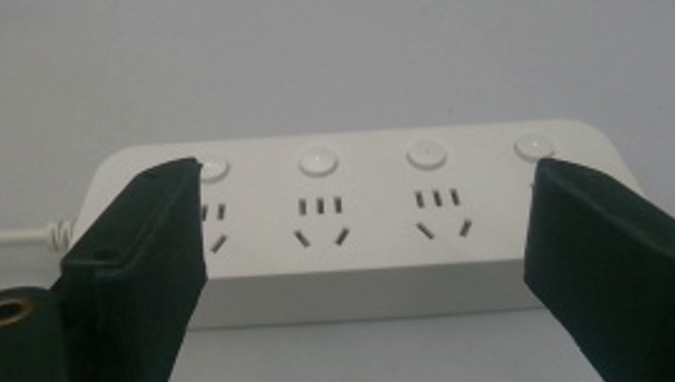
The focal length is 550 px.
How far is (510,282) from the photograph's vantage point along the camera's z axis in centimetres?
18.9

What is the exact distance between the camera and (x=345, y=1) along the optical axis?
0.36 metres

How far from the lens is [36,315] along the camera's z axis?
0.207 ft

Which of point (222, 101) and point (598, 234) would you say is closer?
point (598, 234)

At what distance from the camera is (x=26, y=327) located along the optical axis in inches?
2.40

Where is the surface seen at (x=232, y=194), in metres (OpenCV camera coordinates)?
(-0.039, 0.001, 0.199)

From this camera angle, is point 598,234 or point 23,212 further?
point 23,212

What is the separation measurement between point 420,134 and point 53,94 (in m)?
0.21

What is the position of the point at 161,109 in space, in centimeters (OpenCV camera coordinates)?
(-9.4, -4.3, 28.3)

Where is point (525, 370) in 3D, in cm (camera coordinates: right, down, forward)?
(6.2, 5.9, 18.8)

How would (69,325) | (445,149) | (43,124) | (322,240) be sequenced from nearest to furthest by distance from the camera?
1. (69,325)
2. (322,240)
3. (445,149)
4. (43,124)

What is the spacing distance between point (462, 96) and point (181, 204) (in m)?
0.23

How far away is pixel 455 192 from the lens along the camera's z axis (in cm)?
20.0

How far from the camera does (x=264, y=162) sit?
0.21m

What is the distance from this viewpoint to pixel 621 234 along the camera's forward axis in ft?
0.26

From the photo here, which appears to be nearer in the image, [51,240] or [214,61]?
[51,240]

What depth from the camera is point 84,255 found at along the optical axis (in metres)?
0.07

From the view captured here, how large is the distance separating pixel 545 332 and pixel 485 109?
124 mm

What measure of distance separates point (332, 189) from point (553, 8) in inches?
9.30

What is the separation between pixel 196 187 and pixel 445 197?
0.12 metres

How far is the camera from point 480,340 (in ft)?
0.64

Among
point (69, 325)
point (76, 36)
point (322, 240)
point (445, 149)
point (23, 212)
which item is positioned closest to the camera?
point (69, 325)

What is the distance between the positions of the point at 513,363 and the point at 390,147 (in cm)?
8.8
